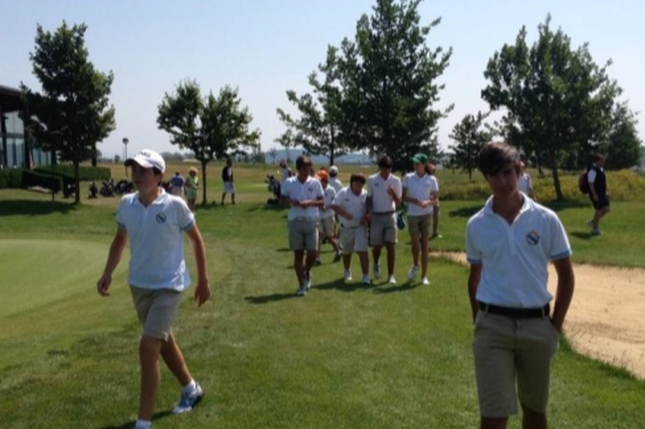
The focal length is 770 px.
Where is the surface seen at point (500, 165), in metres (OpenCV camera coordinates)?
(0.96, -0.26, 4.13)

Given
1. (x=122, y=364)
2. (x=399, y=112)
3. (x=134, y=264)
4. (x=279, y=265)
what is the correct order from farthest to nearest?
(x=399, y=112) > (x=279, y=265) > (x=122, y=364) > (x=134, y=264)

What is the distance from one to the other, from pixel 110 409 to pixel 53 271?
8.67 m

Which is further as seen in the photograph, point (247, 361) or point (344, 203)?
point (344, 203)

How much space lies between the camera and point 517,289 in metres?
4.17

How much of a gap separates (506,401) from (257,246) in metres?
16.6

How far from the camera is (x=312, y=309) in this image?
33.5ft

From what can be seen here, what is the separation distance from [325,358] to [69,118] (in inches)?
1251

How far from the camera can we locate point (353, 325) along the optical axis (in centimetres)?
914

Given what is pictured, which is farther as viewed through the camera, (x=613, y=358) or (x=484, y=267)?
(x=613, y=358)

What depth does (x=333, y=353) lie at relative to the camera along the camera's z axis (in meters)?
7.69

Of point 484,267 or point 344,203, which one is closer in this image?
point 484,267

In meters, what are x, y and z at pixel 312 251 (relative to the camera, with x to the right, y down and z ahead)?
(-0.15, 0.56, 11.74)

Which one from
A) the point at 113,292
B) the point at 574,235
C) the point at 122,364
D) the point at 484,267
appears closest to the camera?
the point at 484,267

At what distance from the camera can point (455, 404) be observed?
6.06m

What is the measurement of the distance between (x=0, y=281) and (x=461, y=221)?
17.1 m

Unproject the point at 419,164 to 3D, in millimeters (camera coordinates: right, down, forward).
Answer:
(1594, -824, 12599)

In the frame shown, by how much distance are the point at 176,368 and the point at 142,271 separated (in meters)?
0.82

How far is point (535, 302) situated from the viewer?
165 inches

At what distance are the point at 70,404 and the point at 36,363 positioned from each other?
5.10 feet

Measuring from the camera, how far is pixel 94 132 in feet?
121

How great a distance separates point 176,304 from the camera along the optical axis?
5857mm

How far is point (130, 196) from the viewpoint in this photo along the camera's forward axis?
612 cm
